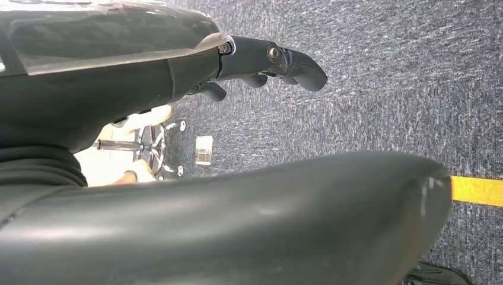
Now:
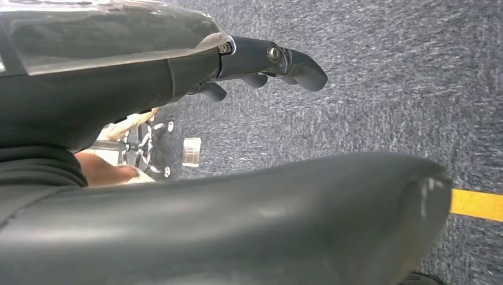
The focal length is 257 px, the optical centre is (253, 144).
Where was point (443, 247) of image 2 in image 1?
[466, 239]
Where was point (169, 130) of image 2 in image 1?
[182, 129]
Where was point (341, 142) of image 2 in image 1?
[354, 134]
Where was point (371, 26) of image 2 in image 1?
[383, 14]
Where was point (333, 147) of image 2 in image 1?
[346, 139]
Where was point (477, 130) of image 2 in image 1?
[499, 116]
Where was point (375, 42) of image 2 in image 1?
[387, 30]
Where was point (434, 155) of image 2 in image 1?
[453, 144]
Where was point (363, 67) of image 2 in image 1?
[376, 56]
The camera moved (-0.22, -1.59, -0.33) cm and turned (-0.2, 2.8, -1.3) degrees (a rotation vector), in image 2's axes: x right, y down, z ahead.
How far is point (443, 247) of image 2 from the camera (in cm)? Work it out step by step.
In image 1: (466, 239)
Lens distortion: small
With the camera's turn undone = (466, 239) rotated by (0.2, -2.8, 1.3) degrees = (443, 239)
Disparity in y = 239 − 247 = -8 px, too small to triangulate
Estimated depth ≈ 44.7 cm
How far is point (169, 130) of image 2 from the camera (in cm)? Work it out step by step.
In image 1: (182, 129)
Lens distortion: small
With the camera's turn undone = (182, 129) rotated by (0.2, -2.8, 1.3) degrees = (169, 126)
Disparity in y = 126 − 130 = -4 px, too small to triangulate
Estimated depth ≈ 107.5 cm
